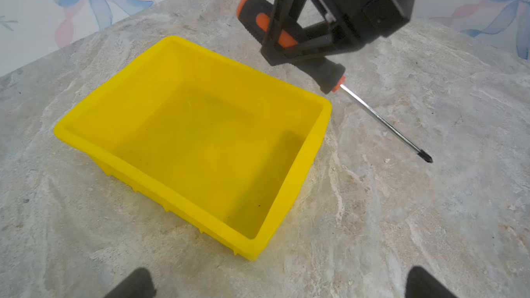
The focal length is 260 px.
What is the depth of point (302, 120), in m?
0.335
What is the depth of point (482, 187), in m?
0.338
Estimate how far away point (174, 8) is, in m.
0.527
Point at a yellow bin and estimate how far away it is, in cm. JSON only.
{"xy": [201, 130], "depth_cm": 35.6}
